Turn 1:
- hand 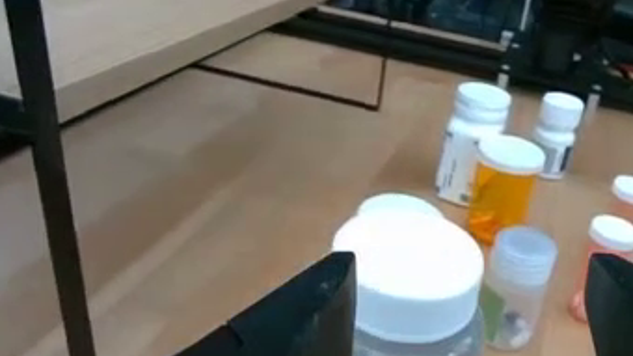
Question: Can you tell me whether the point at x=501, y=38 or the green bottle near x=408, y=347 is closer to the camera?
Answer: green bottle near x=408, y=347

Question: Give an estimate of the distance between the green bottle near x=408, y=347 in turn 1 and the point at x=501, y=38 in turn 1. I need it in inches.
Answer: 24.7

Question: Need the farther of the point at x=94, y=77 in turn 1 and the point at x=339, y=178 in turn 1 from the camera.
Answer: point at x=339, y=178 in turn 1

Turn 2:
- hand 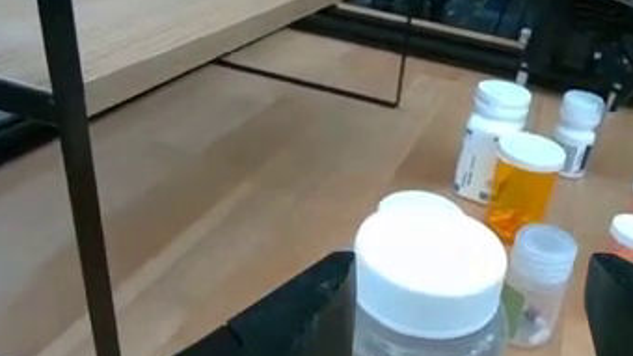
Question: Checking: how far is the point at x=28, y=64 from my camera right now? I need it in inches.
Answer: 8.3

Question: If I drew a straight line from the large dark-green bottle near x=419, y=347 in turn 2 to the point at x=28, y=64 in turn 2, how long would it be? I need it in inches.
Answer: 6.0

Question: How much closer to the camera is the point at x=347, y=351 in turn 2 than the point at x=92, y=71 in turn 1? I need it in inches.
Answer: 4.5

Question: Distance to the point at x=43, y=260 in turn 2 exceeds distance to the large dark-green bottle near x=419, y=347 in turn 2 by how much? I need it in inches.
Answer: 6.6

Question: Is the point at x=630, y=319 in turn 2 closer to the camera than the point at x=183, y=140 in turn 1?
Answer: yes

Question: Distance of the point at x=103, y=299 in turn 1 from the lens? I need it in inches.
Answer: 12.9

